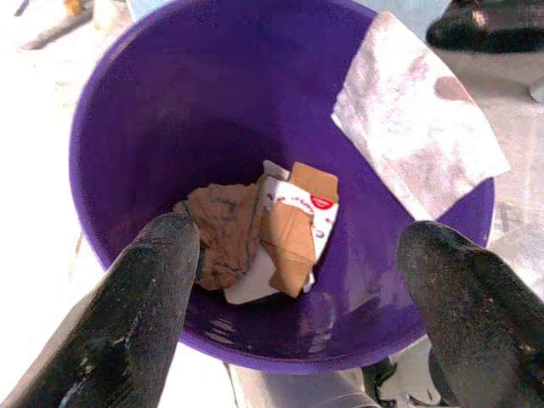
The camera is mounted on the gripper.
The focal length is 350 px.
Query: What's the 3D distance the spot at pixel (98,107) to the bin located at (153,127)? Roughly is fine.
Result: 3 inches
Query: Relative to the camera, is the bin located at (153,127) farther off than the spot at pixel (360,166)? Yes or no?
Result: no
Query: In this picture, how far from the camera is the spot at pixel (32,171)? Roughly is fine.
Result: 30 inches
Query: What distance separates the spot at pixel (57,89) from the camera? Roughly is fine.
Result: 33 inches
